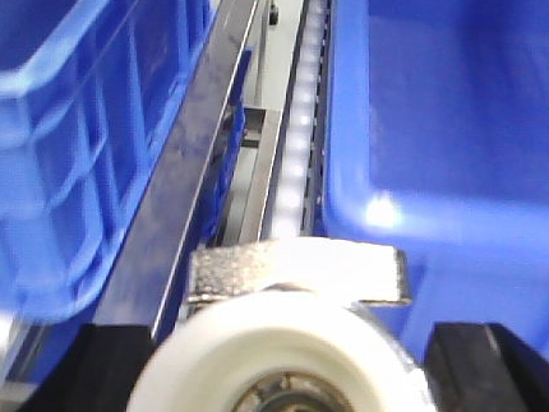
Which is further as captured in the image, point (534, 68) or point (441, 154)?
point (534, 68)

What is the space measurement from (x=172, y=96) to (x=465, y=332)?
43.6cm

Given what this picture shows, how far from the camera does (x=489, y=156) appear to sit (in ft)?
1.65

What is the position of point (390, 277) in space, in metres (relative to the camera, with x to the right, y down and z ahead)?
(0.020, 0.012, 0.110)

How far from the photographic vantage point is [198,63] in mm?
542

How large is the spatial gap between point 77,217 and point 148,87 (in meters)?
0.12

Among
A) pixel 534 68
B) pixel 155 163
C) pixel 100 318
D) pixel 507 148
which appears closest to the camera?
pixel 100 318

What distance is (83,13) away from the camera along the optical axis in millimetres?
308

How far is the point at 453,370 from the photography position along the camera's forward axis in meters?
0.10

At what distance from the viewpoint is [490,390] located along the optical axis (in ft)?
0.30

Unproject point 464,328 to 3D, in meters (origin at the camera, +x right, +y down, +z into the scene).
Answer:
(0.031, 0.020, 0.105)

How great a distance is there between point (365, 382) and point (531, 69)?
1.839 feet

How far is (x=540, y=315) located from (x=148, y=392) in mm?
225

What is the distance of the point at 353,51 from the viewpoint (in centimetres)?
30.1

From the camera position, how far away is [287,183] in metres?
0.50

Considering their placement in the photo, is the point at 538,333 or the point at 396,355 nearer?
the point at 396,355

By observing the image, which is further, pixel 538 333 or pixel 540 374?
pixel 538 333

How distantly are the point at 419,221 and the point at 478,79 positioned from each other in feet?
1.25

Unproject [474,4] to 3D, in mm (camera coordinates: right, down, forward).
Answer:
(194, -196, 612)

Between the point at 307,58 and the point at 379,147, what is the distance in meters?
0.17

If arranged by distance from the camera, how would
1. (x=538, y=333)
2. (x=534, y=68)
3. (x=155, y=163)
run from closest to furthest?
(x=538, y=333)
(x=155, y=163)
(x=534, y=68)

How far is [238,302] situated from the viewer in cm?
9.6

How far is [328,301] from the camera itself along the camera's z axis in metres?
0.10
